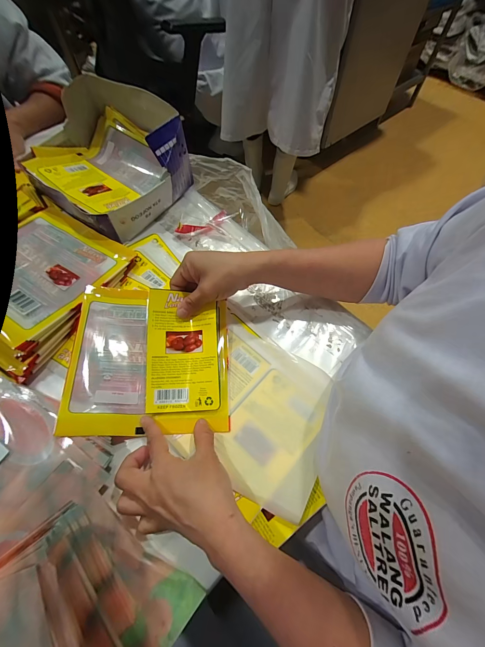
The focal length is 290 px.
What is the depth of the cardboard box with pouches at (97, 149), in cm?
43.6
